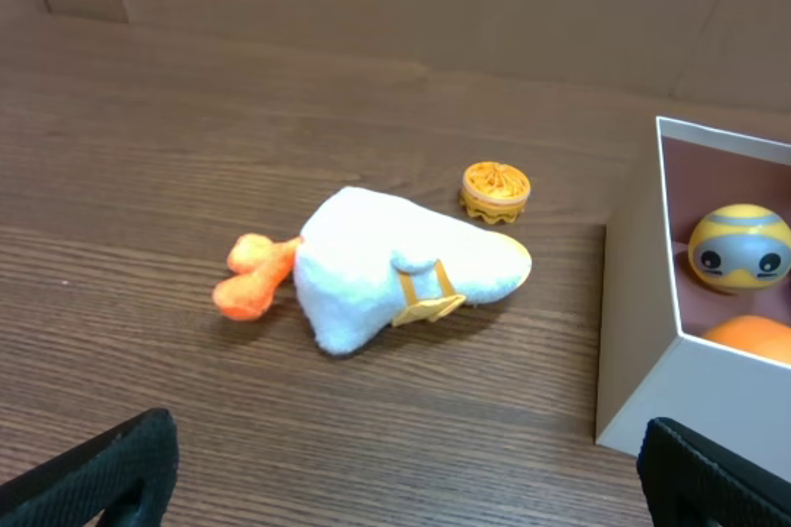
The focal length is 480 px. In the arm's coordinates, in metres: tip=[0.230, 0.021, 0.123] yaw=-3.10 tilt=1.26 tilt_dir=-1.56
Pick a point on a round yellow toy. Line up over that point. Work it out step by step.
Round yellow toy: pixel (743, 246)
Spot straight below the gripper: below the picture
Gap right in the picture ≈ 0.213 m
Gap up in the picture ≈ 0.172 m
Picture right, in the arm's axes = (cos(yaw), sin(yaw)) = (cos(-3.10), sin(-3.10)) = (-0.999, -0.042)
Picture up, in the arm's axes = (-sin(yaw), cos(yaw)) = (0.042, -0.999)
Move = gap right × picture right + gap up × picture up = 0.213 × (-0.999, -0.042) + 0.172 × (0.042, -0.999) = (-0.206, -0.181) m
Goal = tip + move = (0.230, 0.021) + (-0.206, -0.181) = (0.024, -0.160) m
Distance to move = √((-0.206)² + (-0.181)²) = 0.274 m
Lined up before moving (within 0.02 m)? 0.274 ≥ 0.02, so no
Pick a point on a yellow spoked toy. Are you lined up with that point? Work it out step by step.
Yellow spoked toy: pixel (495, 185)
Spot straight below the gripper: below the picture
Gap right in the picture ≈ 0.074 m
Gap up in the picture ≈ 0.255 m
Picture right, in the arm's axes = (cos(yaw), sin(yaw)) = (cos(-3.10), sin(-3.10)) = (-0.999, -0.042)
Picture up, in the arm's axes = (-sin(yaw), cos(yaw)) = (0.042, -0.999)
Move = gap right × picture right + gap up × picture up = 0.074 × (-0.999, -0.042) + 0.255 × (0.042, -0.999) = (-0.063, -0.258) m
Goal = tip + move = (0.230, 0.021) + (-0.063, -0.258) = (0.167, -0.237) m
Distance to move = √((-0.063)² + (-0.258)²) = 0.266 m
Lined up (within 0.02 m)? 0.266 ≥ 0.02, so no
